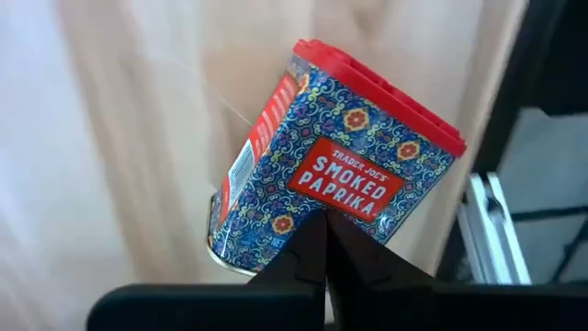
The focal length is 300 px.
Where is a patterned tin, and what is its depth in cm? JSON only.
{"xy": [350, 150], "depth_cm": 9.4}
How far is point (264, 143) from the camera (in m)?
0.095
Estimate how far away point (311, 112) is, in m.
0.087
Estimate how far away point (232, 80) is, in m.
0.109
